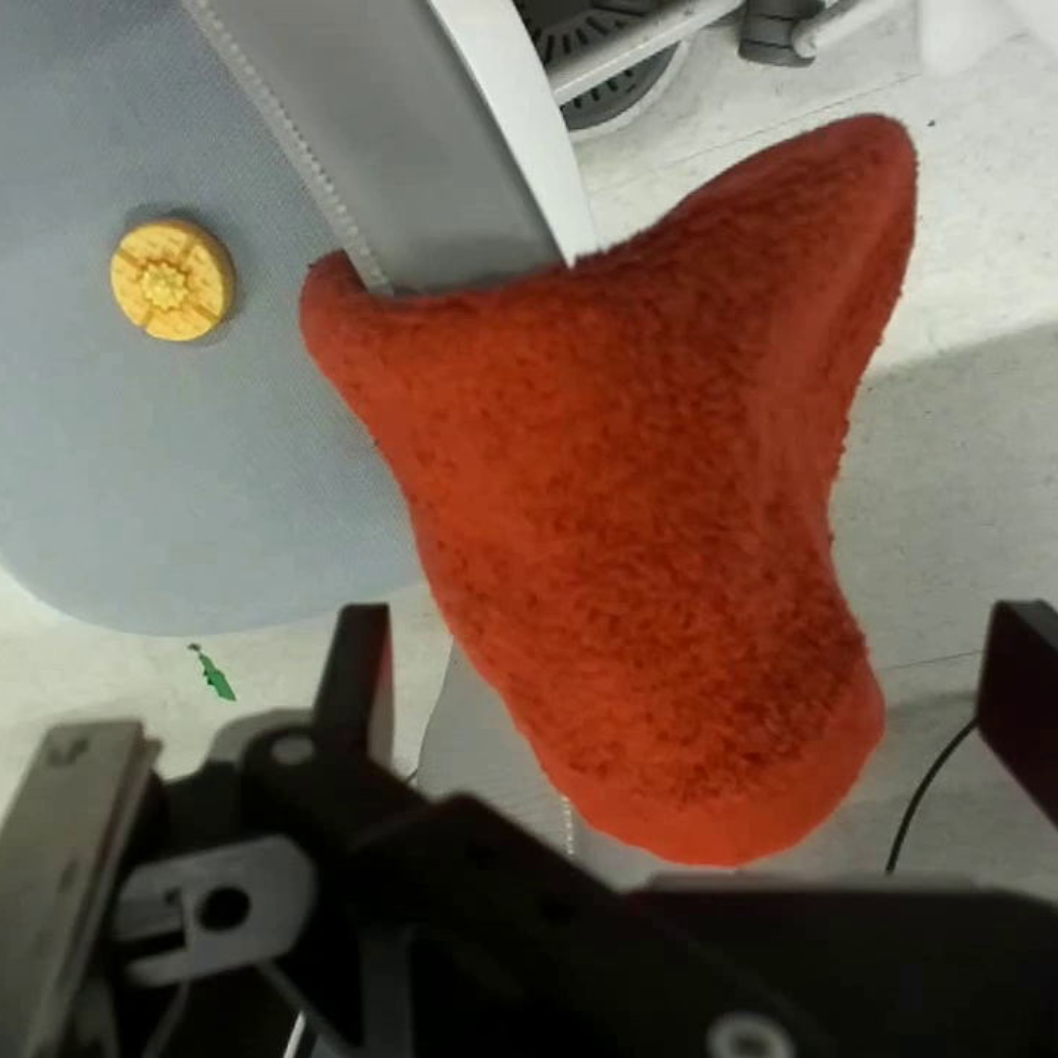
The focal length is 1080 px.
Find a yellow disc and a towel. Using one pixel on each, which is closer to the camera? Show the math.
Yellow disc: pixel (169, 269), depth ≈ 65.1 cm
Towel: pixel (600, 401), depth ≈ 16.5 cm
Comparison: 16.5 < 65.1
Answer: towel
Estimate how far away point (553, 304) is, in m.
0.160
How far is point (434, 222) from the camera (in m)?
0.178
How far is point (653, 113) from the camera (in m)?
1.004
